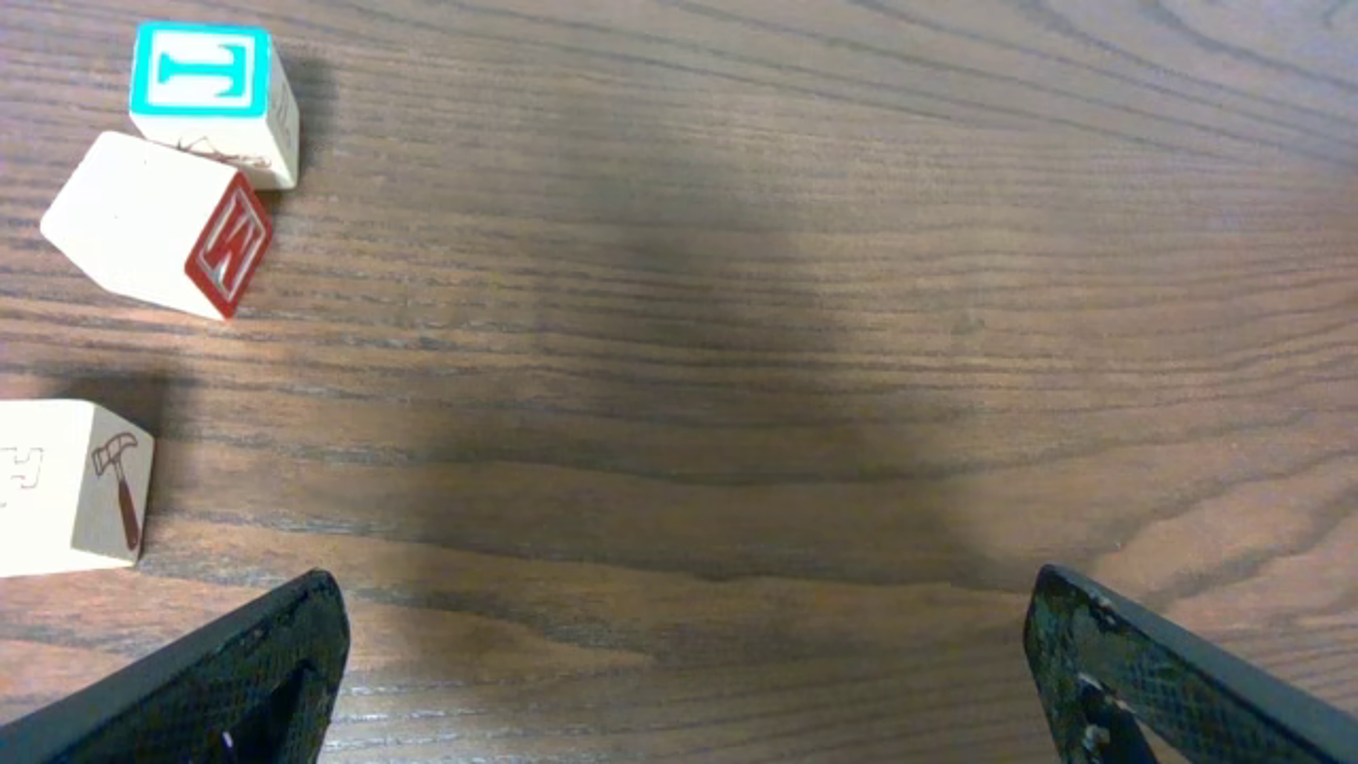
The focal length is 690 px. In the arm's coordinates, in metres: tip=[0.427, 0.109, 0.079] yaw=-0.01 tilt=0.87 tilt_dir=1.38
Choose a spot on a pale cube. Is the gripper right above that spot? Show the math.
Pale cube: pixel (77, 453)
Where the gripper would land: (598, 655)
Gap right in the picture ≈ -0.111 m
Gap up in the picture ≈ 0.034 m
Picture right, in the arm's axes = (cos(yaw), sin(yaw)) = (cos(-0.01), sin(-0.01)) = (1.000, -0.010)
Picture up, in the arm's axes = (-sin(yaw), cos(yaw)) = (0.010, 1.000)
Move = gap right × picture right + gap up × picture up = -0.111 × (1.000, -0.010) + 0.034 × (0.010, 1.000) = (-0.111, 0.035) m
Target = tip + move = (0.427, 0.109) + (-0.111, 0.035) = (0.316, 0.144) m
Length of the move = √((-0.111)² + 0.035²) = 0.116 m
Lined up (within 0.02 m)? 0.116 ≥ 0.02, so no
